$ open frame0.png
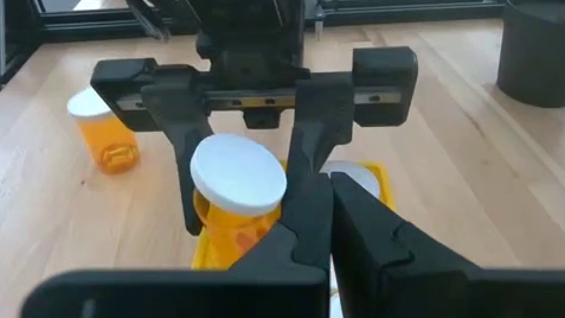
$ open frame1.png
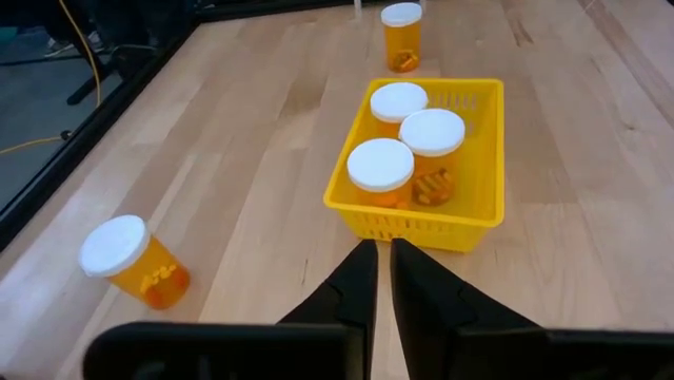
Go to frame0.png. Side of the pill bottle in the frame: left.
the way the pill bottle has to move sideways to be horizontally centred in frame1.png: right.
